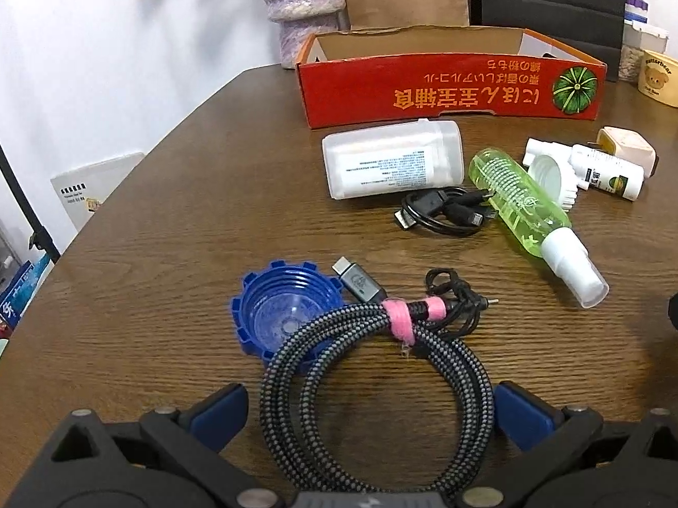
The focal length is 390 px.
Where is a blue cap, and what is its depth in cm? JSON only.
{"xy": [280, 298], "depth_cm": 17.5}
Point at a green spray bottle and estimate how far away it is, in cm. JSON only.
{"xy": [541, 225], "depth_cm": 19.4}
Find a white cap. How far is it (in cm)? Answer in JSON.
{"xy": [564, 253], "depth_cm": 17.9}
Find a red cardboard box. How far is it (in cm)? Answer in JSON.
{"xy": [409, 72], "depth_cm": 32.0}
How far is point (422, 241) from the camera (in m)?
0.229
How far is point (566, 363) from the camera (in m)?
0.163
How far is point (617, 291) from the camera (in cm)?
18.9
